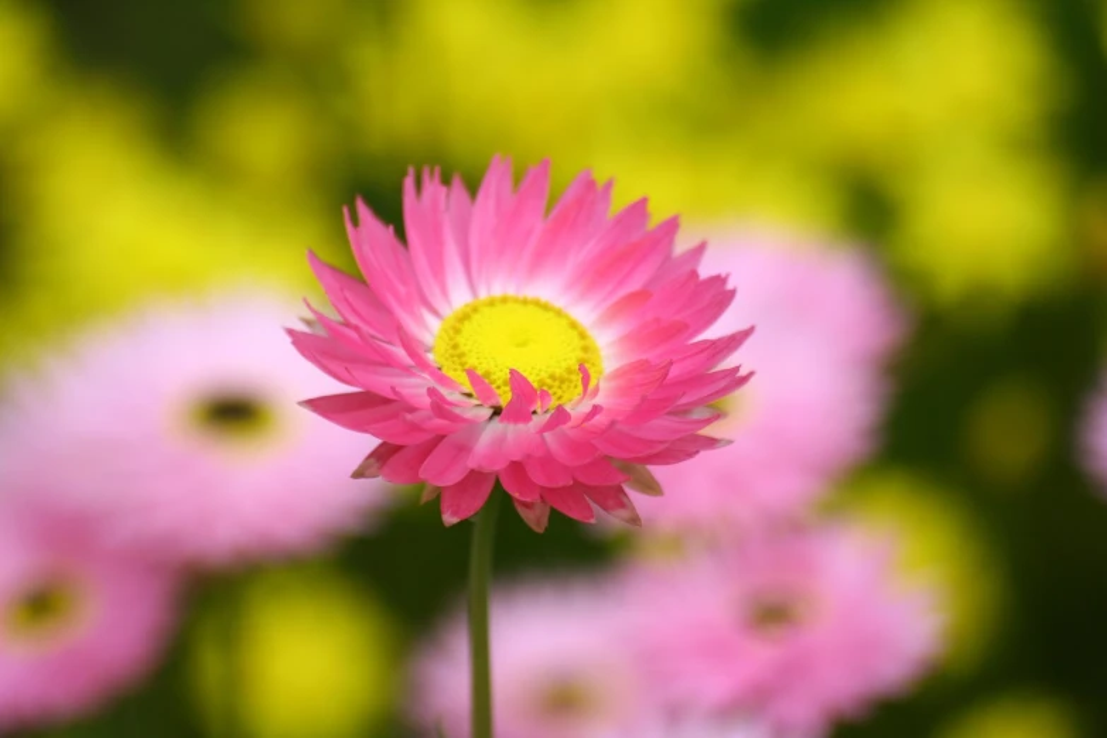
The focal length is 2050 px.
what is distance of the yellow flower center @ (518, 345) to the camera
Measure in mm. 185 mm.
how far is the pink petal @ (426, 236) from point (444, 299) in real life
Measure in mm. 8 mm.
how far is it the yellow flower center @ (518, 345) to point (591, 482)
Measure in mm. 22 mm.
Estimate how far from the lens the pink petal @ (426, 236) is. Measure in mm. 185 mm.
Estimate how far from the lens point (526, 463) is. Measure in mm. 169 mm.
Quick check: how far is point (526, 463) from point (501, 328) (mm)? 21 mm.
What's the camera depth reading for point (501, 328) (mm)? 187 mm.
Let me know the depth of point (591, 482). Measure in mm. 168 mm.
